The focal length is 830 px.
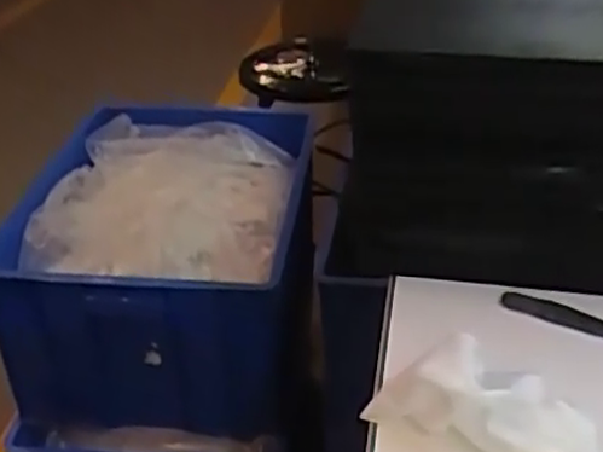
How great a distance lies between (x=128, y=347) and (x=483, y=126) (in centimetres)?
75.6

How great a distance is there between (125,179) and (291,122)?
0.975 ft

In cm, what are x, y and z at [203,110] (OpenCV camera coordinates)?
(-17.8, -21.0, 149.2)

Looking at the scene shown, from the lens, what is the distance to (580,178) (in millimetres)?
482

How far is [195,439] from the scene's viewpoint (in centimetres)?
116.4

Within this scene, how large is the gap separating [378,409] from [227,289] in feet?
1.950

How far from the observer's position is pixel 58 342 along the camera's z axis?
112.1cm

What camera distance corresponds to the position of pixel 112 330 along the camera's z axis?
3.582 ft

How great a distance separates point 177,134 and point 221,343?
19.05 inches

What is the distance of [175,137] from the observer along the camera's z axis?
140.2cm

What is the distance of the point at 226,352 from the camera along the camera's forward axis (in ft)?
3.480

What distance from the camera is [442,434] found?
430 millimetres

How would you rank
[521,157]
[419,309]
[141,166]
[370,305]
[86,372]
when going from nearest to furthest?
[521,157]
[419,309]
[370,305]
[86,372]
[141,166]

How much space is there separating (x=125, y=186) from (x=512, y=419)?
3.109 ft

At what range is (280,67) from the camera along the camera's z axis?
5.492 ft

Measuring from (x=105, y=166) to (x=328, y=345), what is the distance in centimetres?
48.7

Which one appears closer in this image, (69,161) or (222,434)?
(222,434)

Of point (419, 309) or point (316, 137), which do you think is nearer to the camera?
point (419, 309)

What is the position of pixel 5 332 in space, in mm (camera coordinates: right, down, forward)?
(-410, 148, 1140)

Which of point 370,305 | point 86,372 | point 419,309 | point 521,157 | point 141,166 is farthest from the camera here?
point 141,166

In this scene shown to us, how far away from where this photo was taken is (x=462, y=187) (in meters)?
0.493

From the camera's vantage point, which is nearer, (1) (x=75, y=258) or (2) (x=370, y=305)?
(2) (x=370, y=305)

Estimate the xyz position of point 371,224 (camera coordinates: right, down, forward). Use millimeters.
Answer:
(44, -1, 518)
